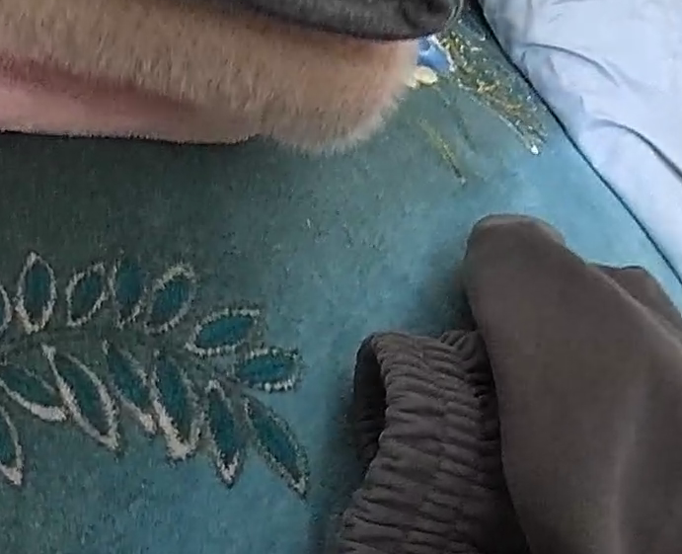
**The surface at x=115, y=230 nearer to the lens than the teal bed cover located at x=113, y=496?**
Nope

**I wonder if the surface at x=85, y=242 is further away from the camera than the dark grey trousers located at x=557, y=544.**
Yep

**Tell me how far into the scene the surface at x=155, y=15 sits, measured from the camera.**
The range from the camera to the surface at x=155, y=15 is 128 mm.

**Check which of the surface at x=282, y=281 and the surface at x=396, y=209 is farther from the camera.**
Comparing the surface at x=396, y=209 and the surface at x=282, y=281, the more distant object is the surface at x=396, y=209.

